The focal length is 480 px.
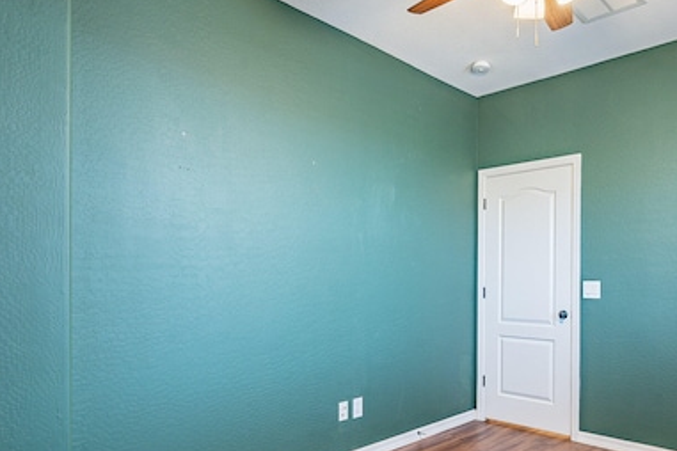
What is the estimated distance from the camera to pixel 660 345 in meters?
2.88

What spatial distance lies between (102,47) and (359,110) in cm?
150

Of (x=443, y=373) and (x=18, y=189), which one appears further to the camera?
(x=443, y=373)

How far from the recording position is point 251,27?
114 inches

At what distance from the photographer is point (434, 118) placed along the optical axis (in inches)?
153

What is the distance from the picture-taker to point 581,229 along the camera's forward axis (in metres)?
3.39

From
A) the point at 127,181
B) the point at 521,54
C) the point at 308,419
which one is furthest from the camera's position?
the point at 521,54

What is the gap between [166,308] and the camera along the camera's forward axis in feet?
8.05

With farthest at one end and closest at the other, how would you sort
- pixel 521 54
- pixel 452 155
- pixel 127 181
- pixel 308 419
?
1. pixel 452 155
2. pixel 521 54
3. pixel 308 419
4. pixel 127 181

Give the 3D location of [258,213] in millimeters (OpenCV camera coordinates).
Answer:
(-417, -48, 2812)

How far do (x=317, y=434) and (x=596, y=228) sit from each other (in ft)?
7.99

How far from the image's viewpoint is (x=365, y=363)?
3.18 meters

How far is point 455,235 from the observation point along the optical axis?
12.9 ft

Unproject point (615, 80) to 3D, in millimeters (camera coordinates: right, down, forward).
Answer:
(2011, -1047, 3322)

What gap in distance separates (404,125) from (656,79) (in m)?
1.78

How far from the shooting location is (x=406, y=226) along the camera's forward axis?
3.56 meters

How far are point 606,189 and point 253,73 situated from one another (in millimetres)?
2495

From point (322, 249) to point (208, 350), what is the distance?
0.90 m

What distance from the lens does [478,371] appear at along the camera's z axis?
393 centimetres

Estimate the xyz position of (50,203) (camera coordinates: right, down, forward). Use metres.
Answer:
(-1.05, -0.06, 2.03)

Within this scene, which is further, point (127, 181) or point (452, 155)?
point (452, 155)

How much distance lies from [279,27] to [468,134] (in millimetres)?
1872
